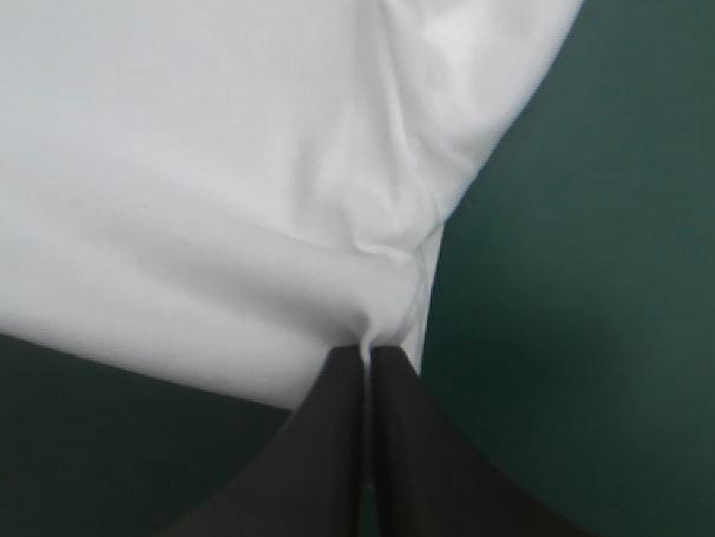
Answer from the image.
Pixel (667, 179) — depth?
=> 0.155 meters
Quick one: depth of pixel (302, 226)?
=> 0.146 meters
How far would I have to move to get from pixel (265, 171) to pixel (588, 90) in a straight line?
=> 0.090 meters
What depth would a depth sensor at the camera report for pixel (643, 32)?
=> 0.154 meters
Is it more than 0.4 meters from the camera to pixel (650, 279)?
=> no
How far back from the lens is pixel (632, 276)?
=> 0.157 meters
